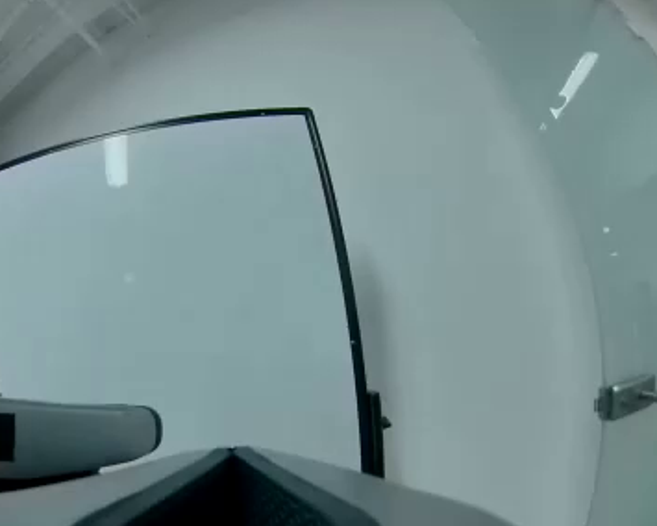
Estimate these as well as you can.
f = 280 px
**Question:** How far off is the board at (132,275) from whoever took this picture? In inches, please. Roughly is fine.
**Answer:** 15

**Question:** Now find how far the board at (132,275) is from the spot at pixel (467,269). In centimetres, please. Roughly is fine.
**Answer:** 82

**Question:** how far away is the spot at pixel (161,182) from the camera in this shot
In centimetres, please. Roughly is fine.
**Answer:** 44

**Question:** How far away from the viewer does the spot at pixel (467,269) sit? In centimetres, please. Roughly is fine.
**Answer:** 81

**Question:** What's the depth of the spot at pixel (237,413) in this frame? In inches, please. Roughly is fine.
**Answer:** 15

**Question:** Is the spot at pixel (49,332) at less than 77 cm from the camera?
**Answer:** yes

